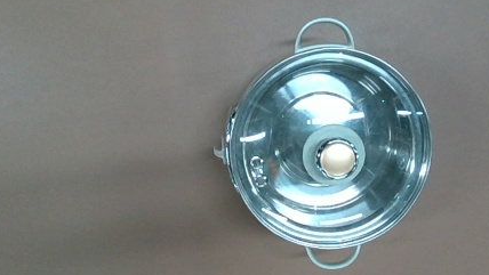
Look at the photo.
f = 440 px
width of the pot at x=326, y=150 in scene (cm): 24.6
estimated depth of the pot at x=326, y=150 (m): 0.473
